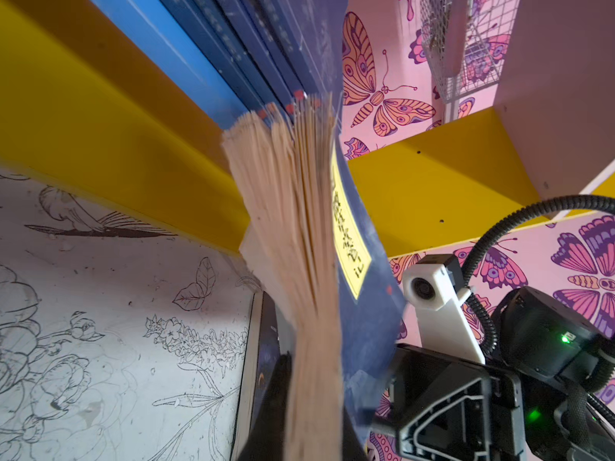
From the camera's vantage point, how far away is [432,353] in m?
0.230

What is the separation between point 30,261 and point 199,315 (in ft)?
0.465

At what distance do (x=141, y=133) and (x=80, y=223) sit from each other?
98 mm

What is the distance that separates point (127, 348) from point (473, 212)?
45.7cm

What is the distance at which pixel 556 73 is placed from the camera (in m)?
0.274

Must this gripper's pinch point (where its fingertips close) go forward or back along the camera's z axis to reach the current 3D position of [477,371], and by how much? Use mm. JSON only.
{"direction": "forward", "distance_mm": 99}

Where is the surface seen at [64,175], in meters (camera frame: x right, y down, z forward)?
(-0.169, -0.036, 0.176)

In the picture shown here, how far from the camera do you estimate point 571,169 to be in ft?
0.959

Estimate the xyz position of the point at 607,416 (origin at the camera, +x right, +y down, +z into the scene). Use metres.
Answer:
(0.270, 0.156, 0.243)

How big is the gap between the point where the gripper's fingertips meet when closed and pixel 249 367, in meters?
0.258

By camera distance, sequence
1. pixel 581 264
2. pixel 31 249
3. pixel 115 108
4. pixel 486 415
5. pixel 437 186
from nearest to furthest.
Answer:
1. pixel 31 249
2. pixel 486 415
3. pixel 115 108
4. pixel 437 186
5. pixel 581 264

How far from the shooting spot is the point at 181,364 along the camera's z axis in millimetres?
237

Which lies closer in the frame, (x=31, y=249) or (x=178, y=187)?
(x=31, y=249)

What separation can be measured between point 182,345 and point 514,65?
0.502 m

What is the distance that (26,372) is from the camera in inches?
5.72

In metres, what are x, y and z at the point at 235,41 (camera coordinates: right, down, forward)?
(-0.036, -0.088, 0.127)

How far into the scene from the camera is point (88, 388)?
17.0cm

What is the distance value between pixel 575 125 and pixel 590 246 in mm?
576

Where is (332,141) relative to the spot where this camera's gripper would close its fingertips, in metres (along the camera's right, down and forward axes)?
(0.013, -0.085, 0.015)

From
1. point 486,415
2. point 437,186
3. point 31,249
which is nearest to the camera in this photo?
point 31,249

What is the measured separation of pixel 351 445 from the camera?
0.058 meters

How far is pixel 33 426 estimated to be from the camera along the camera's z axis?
5.64 inches

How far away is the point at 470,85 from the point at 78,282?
0.777 meters

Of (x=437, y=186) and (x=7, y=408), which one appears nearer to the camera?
(x=7, y=408)

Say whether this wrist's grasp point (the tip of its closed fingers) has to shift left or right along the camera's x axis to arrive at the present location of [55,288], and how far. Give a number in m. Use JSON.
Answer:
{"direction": "left", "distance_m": 0.162}

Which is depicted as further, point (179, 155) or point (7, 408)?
point (179, 155)

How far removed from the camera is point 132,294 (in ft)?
0.692
